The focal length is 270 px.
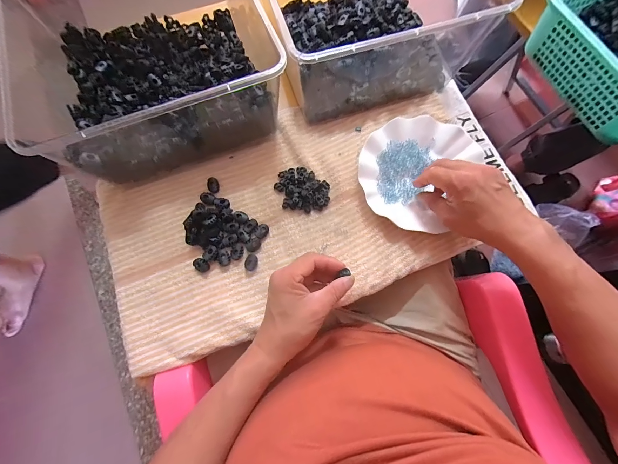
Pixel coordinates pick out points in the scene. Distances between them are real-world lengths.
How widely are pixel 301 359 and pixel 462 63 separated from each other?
106.7cm

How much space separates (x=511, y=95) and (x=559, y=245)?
1.061m

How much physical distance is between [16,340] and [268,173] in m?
1.058

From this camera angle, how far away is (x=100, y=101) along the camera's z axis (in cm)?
41.0

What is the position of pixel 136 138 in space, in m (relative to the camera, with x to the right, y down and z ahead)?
(-0.241, -0.130, 0.384)

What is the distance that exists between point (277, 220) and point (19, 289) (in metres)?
0.961

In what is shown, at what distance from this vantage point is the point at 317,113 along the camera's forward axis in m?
0.429

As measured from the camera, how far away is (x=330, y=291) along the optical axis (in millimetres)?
314

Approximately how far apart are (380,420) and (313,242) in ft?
0.732

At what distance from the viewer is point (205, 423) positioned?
0.919 feet

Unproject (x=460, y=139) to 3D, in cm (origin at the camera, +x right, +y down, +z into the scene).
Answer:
(23.0, -14.0, 41.9)

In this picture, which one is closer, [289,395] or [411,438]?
[411,438]

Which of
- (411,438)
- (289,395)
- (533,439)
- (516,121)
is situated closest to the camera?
(411,438)

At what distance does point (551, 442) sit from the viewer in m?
0.334

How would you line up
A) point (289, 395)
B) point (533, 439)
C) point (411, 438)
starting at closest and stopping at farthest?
point (411, 438), point (289, 395), point (533, 439)

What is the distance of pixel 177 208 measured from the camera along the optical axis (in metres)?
0.414

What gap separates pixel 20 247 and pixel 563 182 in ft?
5.649

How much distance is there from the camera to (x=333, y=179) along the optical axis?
1.379 feet

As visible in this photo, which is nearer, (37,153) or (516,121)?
(37,153)

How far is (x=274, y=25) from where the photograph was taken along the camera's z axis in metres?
0.323

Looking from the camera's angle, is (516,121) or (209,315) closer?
(209,315)

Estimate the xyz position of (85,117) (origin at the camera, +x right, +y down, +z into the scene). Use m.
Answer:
(-0.308, -0.157, 0.379)

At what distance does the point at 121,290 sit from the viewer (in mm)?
376
